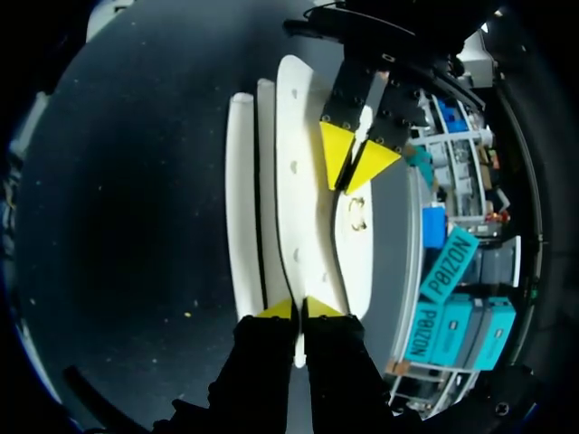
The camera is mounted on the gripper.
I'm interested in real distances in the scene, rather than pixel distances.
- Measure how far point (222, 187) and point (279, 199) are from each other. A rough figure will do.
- approx. 5 centimetres
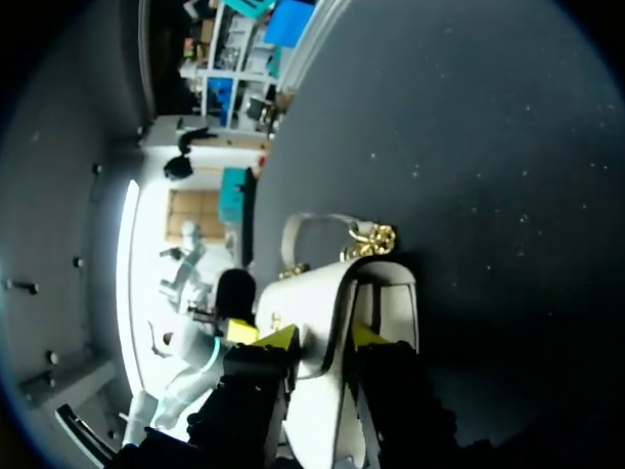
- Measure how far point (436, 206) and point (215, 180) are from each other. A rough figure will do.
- approx. 357 centimetres
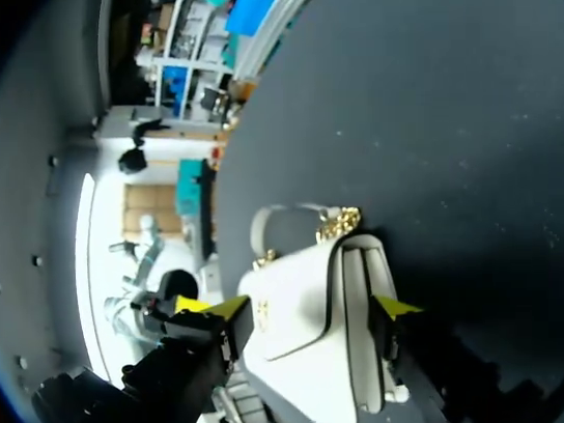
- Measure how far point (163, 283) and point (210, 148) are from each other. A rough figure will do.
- approx. 353 centimetres
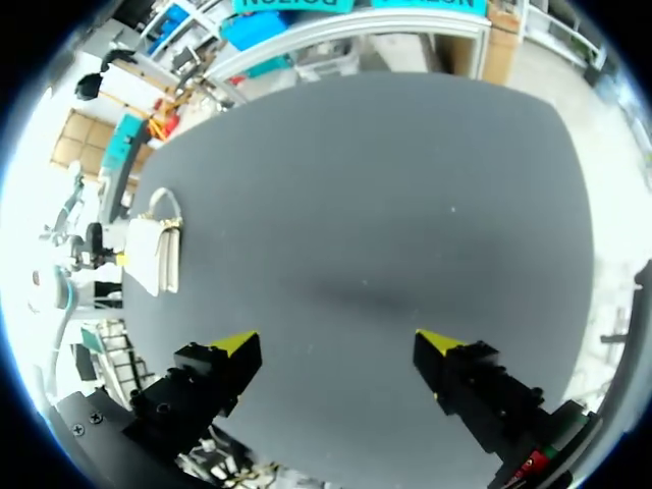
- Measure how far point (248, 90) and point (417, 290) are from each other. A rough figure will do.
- approx. 218 centimetres
